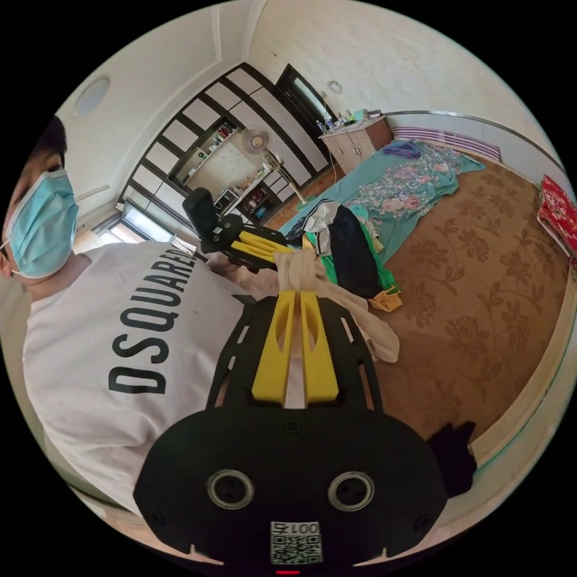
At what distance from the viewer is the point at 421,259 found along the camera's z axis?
77.1 cm

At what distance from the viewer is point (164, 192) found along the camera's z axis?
2834 millimetres

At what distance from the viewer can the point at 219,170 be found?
10.697 ft

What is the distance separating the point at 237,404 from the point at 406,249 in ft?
3.683

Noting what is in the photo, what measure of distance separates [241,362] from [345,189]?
1998 mm

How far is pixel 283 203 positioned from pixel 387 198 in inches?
129.49

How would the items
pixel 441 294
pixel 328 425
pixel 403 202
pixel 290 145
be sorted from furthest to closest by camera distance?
pixel 290 145 → pixel 403 202 → pixel 441 294 → pixel 328 425

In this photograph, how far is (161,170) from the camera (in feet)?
8.298

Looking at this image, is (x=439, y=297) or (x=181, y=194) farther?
(x=181, y=194)

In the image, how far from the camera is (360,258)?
2.873ft

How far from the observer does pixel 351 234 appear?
927 mm

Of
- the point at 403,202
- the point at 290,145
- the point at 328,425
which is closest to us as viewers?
the point at 328,425

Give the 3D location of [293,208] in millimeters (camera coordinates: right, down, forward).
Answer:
(49, -1933, 3543)

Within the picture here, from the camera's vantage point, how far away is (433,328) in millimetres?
604

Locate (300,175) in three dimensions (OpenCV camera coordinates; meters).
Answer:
(0.232, -2.915, 3.591)

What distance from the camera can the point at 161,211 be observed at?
304.3 centimetres

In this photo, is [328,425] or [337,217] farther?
[337,217]

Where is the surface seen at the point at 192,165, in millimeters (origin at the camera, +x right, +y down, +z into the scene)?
(-2329, -3020, 2898)

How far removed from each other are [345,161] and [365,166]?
1.199 meters

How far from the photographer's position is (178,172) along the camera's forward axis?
9.437ft

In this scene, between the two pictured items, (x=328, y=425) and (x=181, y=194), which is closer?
(x=328, y=425)

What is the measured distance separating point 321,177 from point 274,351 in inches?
181.25

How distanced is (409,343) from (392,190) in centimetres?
122.5
